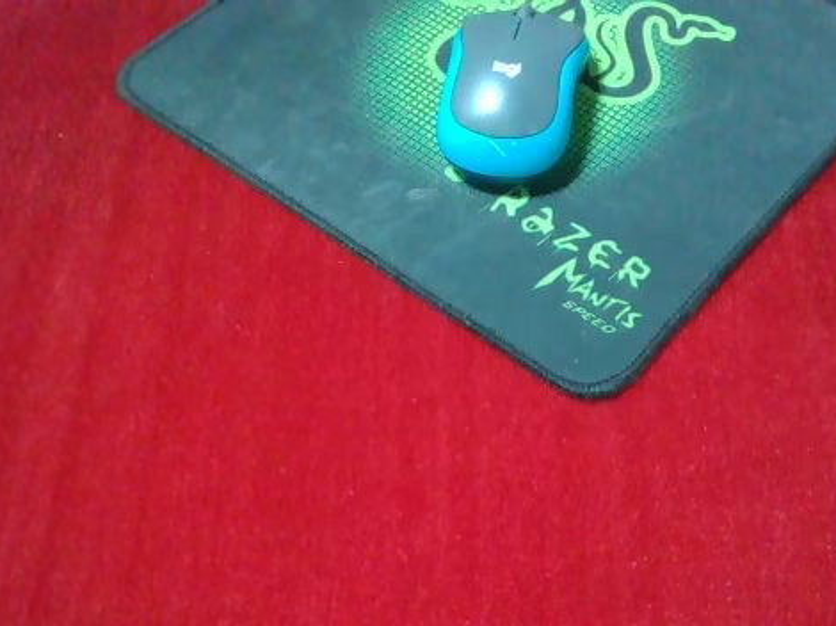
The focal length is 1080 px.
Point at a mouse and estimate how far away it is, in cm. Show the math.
Location: (509, 98)
Edge pixels: (443, 78), (573, 108)
Apparent span = sqrt((573 - 443)^2 + (108 - 78)^2) = 133 px
Physical span: about 5.4 cm
Distance from the camera = focal length * physical span / apparent span = 1080 * 5.4 / 133 = 43.8 cm
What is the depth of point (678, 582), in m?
0.362
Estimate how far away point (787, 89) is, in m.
0.471
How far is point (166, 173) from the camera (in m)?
0.457
